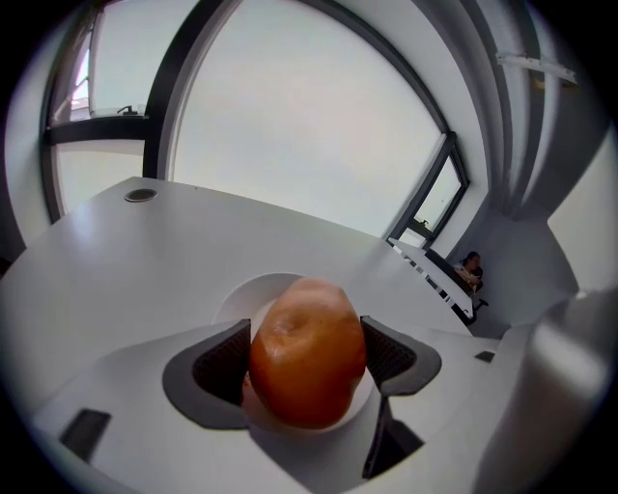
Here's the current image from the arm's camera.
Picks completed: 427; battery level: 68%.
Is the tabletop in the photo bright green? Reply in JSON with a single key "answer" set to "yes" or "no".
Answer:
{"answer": "no"}
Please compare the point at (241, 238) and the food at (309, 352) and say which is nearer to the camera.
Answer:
the food at (309, 352)
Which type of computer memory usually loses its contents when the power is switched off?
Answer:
RAM (random-access memory)
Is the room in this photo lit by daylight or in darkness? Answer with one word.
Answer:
Daylight
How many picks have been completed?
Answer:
427 picks have been completed.
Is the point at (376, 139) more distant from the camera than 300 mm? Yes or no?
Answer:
yes
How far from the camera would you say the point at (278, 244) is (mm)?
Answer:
260 mm
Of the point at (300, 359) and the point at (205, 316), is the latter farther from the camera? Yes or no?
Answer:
yes
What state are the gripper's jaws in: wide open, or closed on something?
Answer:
Closed on something
